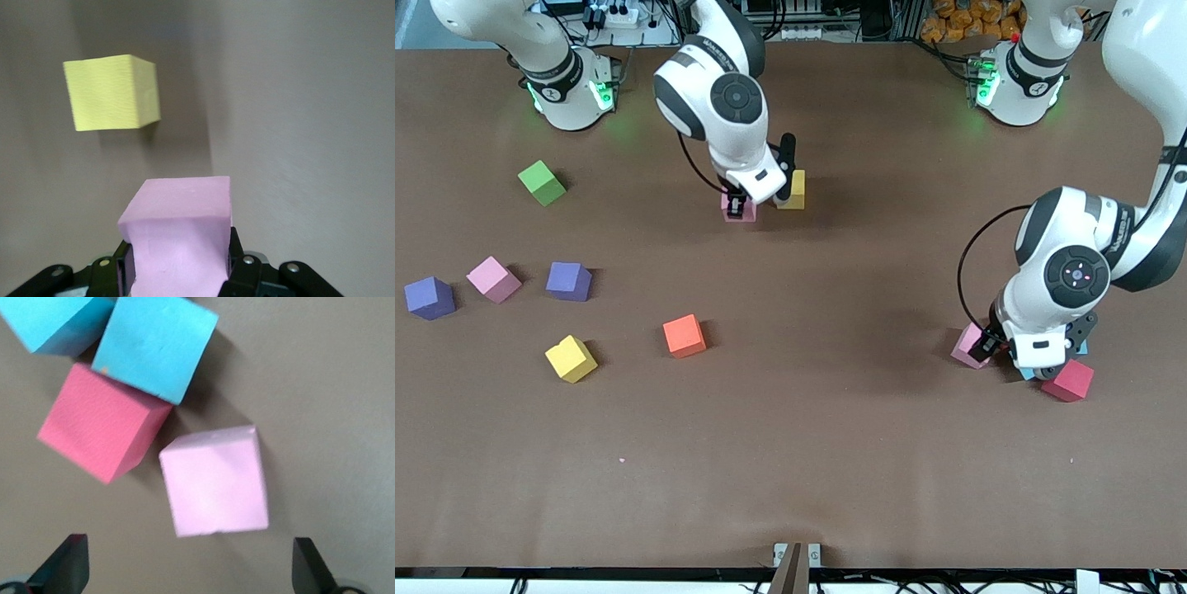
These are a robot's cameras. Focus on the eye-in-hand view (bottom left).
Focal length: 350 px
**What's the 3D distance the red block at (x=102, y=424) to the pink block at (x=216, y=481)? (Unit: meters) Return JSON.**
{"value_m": 0.084}

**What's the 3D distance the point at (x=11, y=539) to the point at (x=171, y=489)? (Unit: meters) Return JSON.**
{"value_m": 0.199}

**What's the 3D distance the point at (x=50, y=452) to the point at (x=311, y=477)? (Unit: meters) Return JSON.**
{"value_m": 0.224}

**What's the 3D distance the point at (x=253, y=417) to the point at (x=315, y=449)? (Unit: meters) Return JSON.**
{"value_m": 0.054}

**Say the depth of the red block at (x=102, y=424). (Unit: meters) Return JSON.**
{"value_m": 0.233}

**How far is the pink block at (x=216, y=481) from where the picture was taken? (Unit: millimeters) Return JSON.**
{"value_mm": 226}

